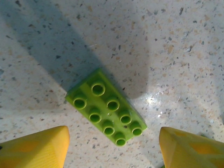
(1) Measure the sideways offset of the lime green lego at pixel (105, 112) from the jaws. Use cm.
Solution: Left 0.6 centimetres.
(2) i need the depth for the lime green lego at pixel (105, 112)
a. 6.7 centimetres b. 10.2 centimetres
Solution: b
(3) how far is the lime green lego at pixel (105, 112) off the gripper line vertically in the hand cam
Use cm.
Solution: Up 0.7 centimetres.
